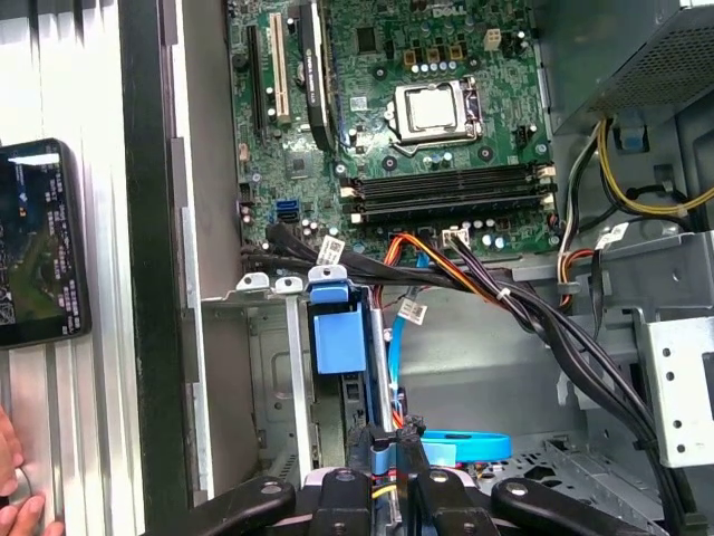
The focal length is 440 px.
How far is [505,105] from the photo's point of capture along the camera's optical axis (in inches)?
13.67

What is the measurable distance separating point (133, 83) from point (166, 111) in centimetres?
1.9

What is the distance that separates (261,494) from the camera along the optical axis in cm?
10.4

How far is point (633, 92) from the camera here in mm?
289

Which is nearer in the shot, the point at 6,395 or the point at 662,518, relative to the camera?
the point at 662,518

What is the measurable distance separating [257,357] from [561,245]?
0.815 feet

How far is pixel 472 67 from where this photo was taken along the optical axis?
1.148ft

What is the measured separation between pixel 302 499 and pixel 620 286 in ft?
0.767

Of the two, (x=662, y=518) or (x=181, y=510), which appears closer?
(x=181, y=510)

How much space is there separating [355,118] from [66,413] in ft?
1.101

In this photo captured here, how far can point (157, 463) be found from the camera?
0.178 m

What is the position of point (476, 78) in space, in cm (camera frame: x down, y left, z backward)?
(-15.5, -9.6, -35.0)

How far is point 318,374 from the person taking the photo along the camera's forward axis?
19.9 cm

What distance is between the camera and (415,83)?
34.9 cm

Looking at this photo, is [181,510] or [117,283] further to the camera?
[117,283]

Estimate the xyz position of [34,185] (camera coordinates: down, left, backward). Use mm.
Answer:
(-72, 266, -359)

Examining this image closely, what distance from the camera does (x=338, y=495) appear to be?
0.103 m

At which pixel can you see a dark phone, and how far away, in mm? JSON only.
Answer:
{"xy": [39, 240], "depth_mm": 356}
